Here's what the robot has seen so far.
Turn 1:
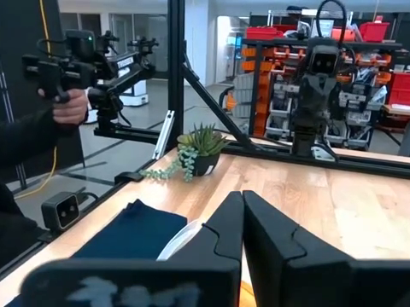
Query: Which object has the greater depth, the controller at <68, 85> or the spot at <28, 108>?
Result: The spot at <28, 108>.
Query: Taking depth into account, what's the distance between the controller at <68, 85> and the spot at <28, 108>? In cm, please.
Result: Around 176 centimetres.
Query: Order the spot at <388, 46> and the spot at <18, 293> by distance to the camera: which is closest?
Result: The spot at <18, 293>, it seems.
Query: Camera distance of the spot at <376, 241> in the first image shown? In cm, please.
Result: Maybe 43 centimetres.
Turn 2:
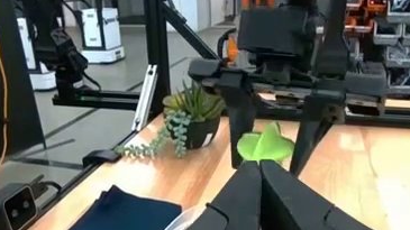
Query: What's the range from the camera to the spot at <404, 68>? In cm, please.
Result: The spot at <404, 68> sits about 199 centimetres away.
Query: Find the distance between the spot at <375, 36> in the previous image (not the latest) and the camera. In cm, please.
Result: Somewhere near 183 centimetres.
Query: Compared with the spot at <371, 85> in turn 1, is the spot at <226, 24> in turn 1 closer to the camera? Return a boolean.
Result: False
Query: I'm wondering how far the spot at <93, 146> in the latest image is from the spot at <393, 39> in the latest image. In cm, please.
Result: Roughly 190 centimetres in a straight line.
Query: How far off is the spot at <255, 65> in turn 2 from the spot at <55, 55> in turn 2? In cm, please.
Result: I get 59 centimetres.
